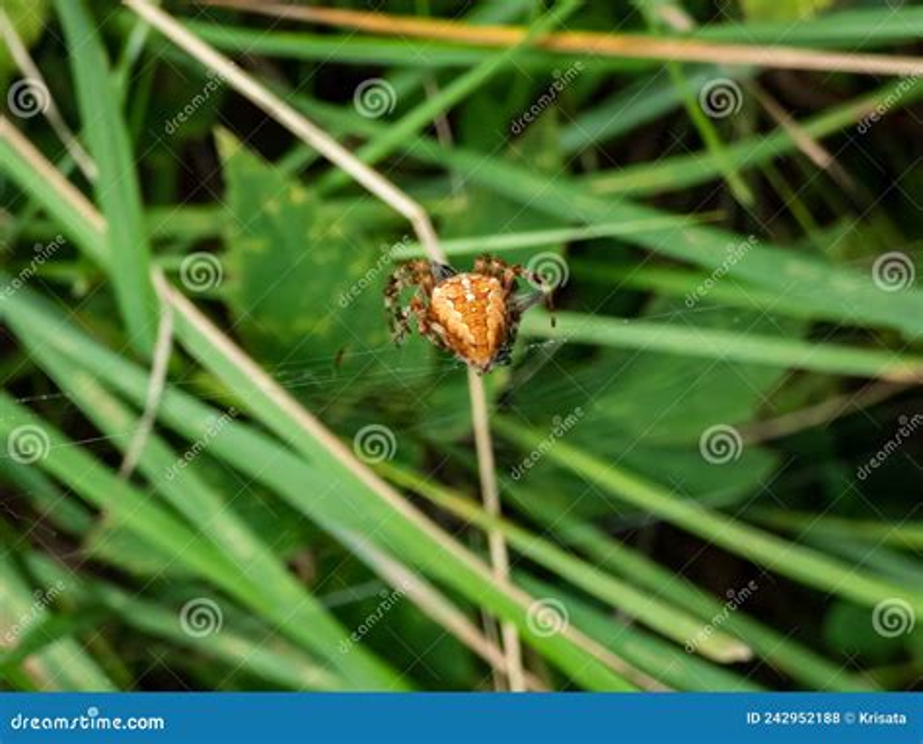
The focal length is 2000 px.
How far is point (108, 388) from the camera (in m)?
0.324
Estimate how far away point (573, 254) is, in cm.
34.0
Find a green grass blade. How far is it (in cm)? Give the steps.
Position in the image: (579, 573)
Opposite edges: (380, 468), (742, 659)
Apparent size = sqrt((742 - 380)^2 + (659 - 468)^2) = 409 px
Physical size: about 6.6 cm
Distance from the camera = focal length * physical size / apparent size = 2000 * 6.6 / 409 = 32.3 cm
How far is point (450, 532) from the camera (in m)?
0.328
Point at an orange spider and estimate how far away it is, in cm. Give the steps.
Position in the image: (466, 306)
Opposite edges: (386, 300), (550, 308)
Apparent size = sqrt((550 - 386)^2 + (308 - 300)^2) = 164 px
Physical size: about 2.7 cm
Distance from the camera = focal length * physical size / apparent size = 2000 * 2.7 / 164 = 32.9 cm
